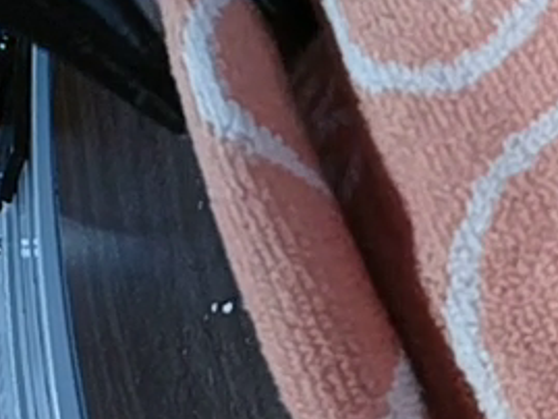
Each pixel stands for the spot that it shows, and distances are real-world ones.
Determine the distance from the spot at pixel x=496, y=415 to the spot at pixel x=1, y=57.

18.4 inches

How far into the scene is the spot at pixel x=218, y=65, counting from the camera?

4.2 inches

If you stretched a string from the spot at pixel x=171, y=382 straight to the spot at pixel x=218, y=65, how long would it be?

4.6 inches

Does the spot at pixel x=473, y=73 sit beyond the 9 inches mark from the camera? (yes/no)

no

